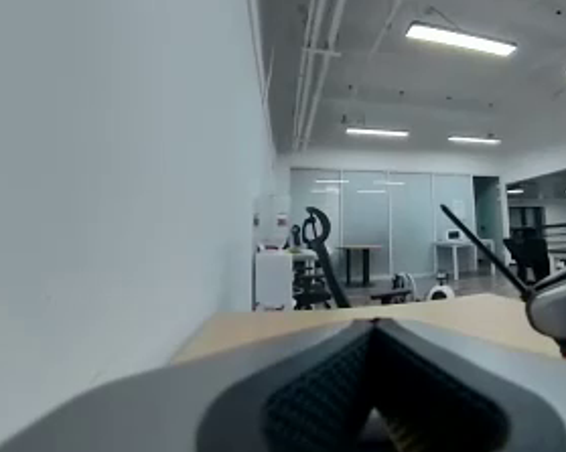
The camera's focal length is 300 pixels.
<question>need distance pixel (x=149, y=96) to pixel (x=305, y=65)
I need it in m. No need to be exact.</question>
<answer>2.5 meters</answer>
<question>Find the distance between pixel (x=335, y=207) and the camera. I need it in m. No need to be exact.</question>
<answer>5.2 meters</answer>
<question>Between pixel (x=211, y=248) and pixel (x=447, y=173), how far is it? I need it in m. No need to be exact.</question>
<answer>5.2 meters</answer>
